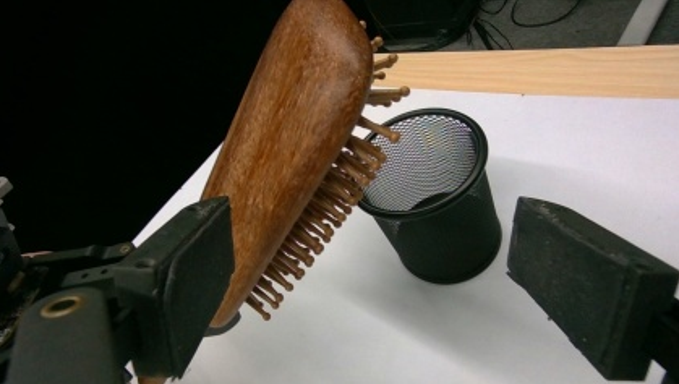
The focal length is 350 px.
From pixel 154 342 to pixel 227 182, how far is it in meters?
0.065

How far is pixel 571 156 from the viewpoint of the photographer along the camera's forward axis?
280 mm

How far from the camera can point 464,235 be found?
223 mm

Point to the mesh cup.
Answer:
[438, 200]

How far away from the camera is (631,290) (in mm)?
60

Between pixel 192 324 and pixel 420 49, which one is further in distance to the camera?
pixel 420 49

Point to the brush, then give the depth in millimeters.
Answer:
(295, 135), 100 millimeters

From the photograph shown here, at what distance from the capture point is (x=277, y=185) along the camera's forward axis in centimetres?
10.4

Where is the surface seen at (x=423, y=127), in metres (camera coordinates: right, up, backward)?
(0.059, 0.046, -0.247)

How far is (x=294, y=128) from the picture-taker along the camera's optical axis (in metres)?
0.100

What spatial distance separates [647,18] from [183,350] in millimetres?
1581

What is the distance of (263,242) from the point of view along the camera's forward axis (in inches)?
4.39

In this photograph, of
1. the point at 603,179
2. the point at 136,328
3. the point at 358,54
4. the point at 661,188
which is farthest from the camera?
the point at 603,179

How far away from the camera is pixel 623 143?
0.878 feet

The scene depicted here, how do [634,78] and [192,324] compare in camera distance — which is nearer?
[192,324]

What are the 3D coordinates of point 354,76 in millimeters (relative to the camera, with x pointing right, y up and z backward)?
(4, 30, -91)

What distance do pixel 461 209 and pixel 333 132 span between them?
0.444 ft

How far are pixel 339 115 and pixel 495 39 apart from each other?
1.634 meters

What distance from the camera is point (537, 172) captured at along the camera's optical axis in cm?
28.5
